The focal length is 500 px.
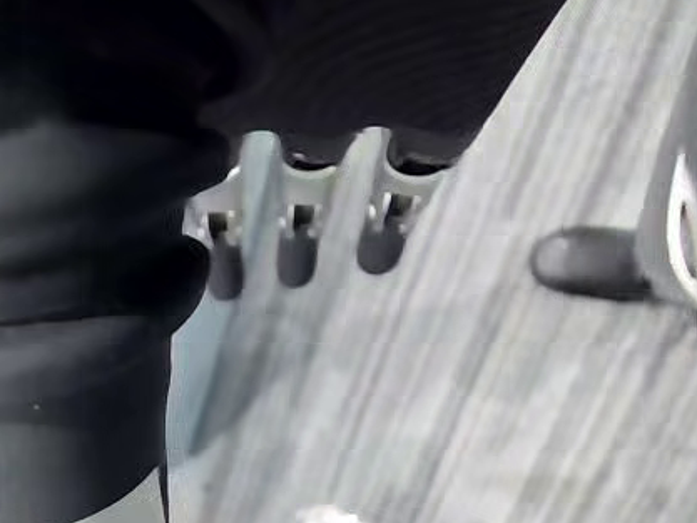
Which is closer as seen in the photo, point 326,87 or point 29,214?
point 29,214

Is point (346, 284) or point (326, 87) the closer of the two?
point (326, 87)

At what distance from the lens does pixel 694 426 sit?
1.803 ft

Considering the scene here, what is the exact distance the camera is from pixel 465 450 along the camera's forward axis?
0.600 m

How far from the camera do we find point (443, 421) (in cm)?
61.0

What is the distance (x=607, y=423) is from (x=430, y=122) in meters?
0.576

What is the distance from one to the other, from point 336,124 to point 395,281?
55.8cm

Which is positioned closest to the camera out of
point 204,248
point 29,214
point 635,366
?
point 29,214

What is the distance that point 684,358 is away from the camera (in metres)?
0.558

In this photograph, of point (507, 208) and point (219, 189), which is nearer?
point (219, 189)

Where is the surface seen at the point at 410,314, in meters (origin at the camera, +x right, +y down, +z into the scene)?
(0.075, 0.068, 0.635)

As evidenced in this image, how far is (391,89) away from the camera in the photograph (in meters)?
0.087

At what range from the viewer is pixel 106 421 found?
2.21 inches

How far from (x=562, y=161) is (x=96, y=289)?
622 mm

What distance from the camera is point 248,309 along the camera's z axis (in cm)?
69.5

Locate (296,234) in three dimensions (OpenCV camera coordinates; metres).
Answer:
(-0.019, -0.009, 0.184)

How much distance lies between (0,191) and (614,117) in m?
0.650

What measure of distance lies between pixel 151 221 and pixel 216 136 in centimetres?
1.4

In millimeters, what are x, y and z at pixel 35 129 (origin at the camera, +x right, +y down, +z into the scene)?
(-27, -12, 43)

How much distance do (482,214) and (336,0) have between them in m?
0.580

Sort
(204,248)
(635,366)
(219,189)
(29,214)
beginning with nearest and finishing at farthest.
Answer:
(29,214)
(204,248)
(219,189)
(635,366)

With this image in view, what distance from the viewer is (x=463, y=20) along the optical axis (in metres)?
0.077

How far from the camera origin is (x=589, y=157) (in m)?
0.601
